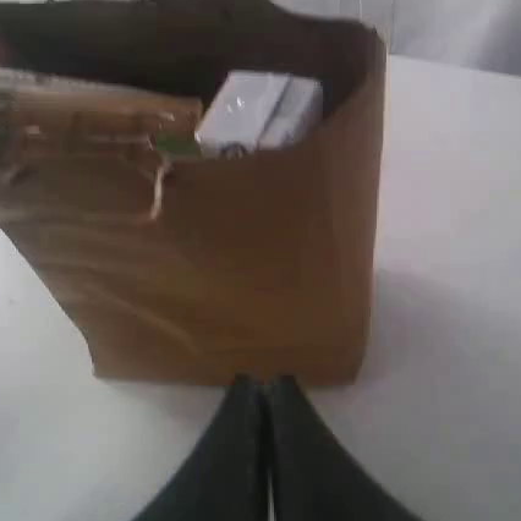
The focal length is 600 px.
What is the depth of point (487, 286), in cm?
49.5
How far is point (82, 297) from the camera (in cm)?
38.9
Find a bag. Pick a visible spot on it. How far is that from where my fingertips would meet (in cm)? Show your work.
Where the fingertips would meet: pixel (260, 430), depth ≈ 12.0 cm
Bag: pixel (245, 278), depth ≈ 31.6 cm
Ahead = object depth - fingertip depth = 31.6 - 12.0 = 19.6 cm
Right of the fingertips ≈ -0.5 cm
Down from the fingertips ≈ -2.5 cm
Total distance = √(ahead² + right² + down²) = √(19.6² + (-0.5)² + (-2.5)²) = 19.8 cm
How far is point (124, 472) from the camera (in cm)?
42.0
